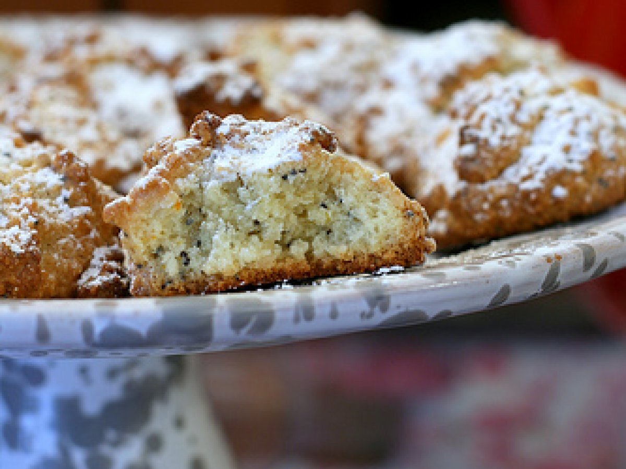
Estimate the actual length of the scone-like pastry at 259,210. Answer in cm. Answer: 7.0
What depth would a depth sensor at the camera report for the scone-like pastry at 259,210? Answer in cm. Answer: 27.7
